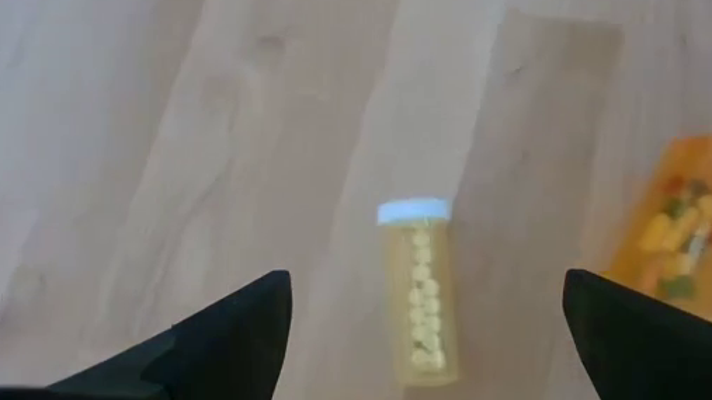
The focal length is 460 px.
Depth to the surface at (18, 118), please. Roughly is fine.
24 cm.
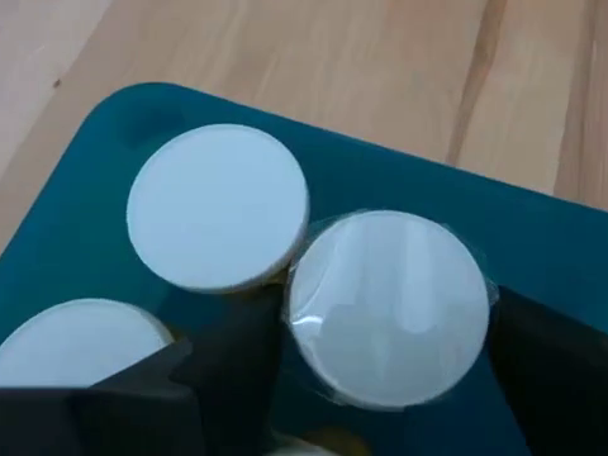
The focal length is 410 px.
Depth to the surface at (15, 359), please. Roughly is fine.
10 cm.
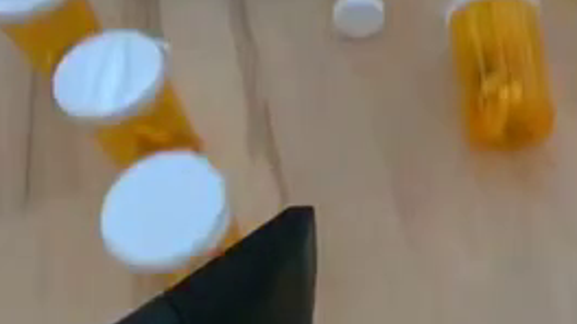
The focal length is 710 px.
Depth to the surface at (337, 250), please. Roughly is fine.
31 cm.
